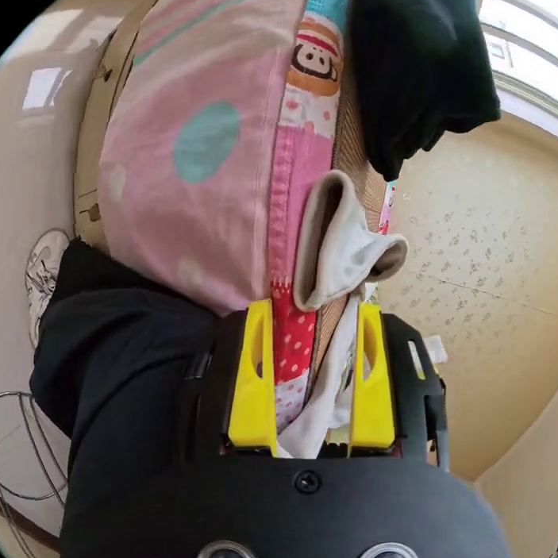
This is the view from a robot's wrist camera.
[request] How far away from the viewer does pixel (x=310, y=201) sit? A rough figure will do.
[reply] 17 cm
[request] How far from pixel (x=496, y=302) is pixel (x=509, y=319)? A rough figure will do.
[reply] 23 cm
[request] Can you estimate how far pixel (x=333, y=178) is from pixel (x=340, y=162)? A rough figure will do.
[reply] 5 cm
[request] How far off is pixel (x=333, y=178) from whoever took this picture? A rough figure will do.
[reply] 16 cm
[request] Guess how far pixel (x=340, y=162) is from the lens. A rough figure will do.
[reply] 20 cm
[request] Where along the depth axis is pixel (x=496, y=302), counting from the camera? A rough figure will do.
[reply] 120 cm
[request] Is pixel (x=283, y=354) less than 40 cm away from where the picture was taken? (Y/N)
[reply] Y
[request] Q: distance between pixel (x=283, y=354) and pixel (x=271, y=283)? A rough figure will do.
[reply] 7 cm
